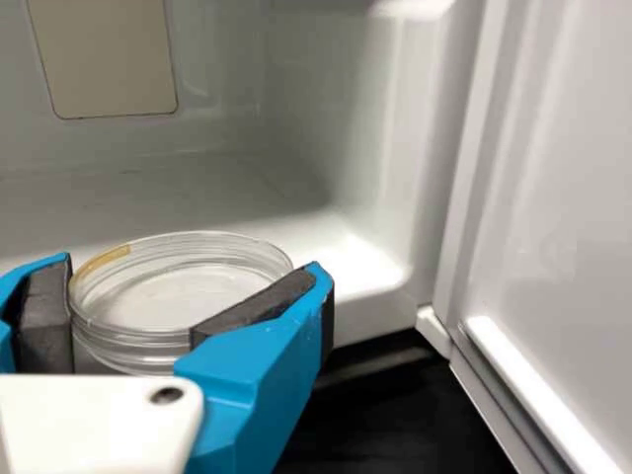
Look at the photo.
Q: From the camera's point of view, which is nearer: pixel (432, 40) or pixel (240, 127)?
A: Pixel (432, 40)
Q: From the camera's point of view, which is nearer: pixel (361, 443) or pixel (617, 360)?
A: Pixel (617, 360)
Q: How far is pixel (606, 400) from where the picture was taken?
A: 13.8 cm
